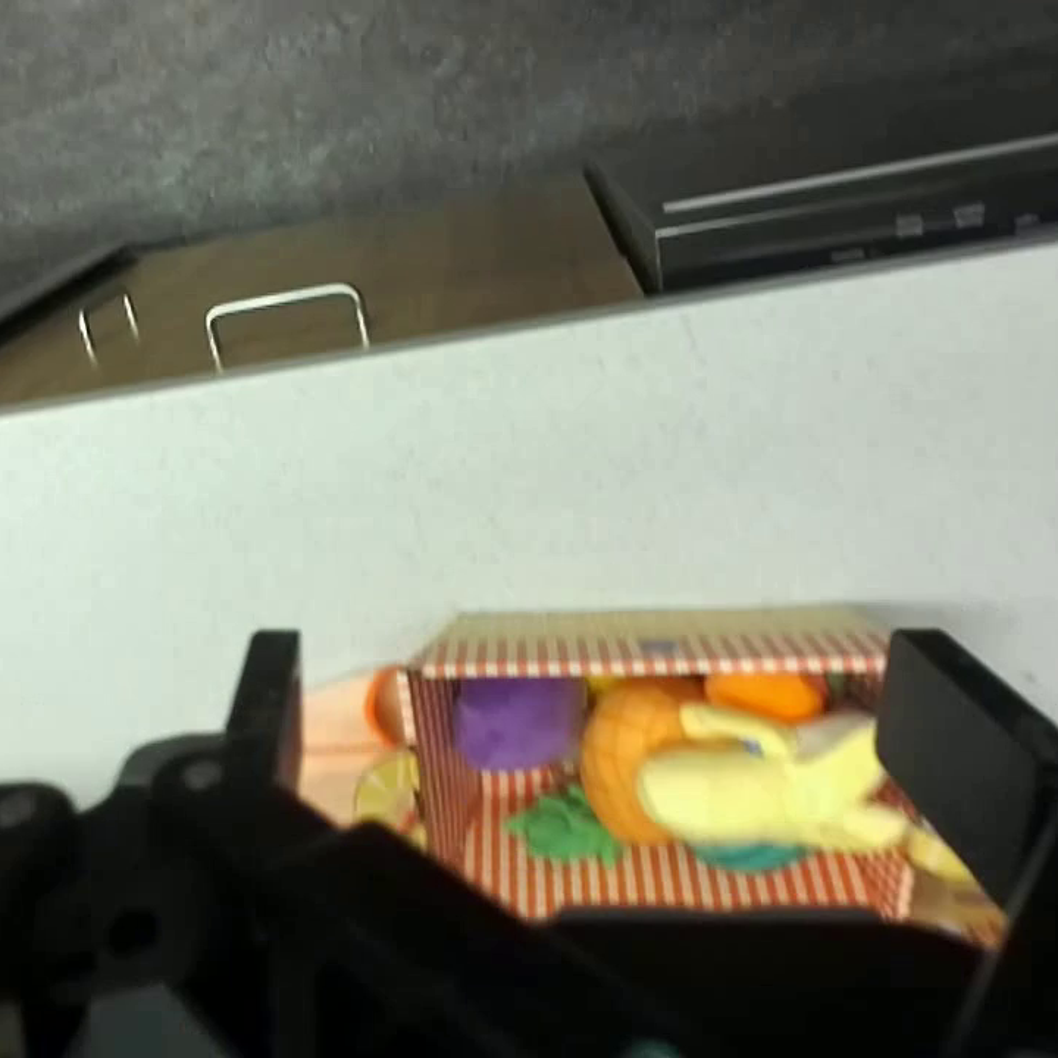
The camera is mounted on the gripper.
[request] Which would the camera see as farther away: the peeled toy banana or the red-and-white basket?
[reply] red-and-white basket
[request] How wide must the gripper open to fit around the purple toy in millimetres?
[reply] 73
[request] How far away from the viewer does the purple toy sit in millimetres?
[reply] 606
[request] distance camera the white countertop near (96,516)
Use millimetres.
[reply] 680
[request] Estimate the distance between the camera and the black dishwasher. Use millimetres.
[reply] 573
